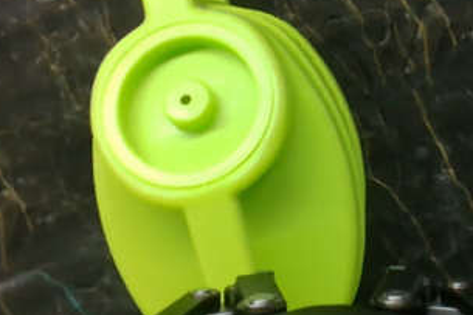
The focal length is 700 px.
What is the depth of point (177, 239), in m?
0.29
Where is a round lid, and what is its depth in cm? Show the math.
Pixel: (193, 93)
Edges: (99, 142), (281, 82)
Span in the image = √((281 − 99)² + (142 − 82)²) = 192 px
True span ≈ 7.7 cm
Distance from the camera = focal length × true span / span in the image = 700 × 7.7 / 192 = 28.1 cm
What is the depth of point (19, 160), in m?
0.45
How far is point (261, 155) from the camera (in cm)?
27.4
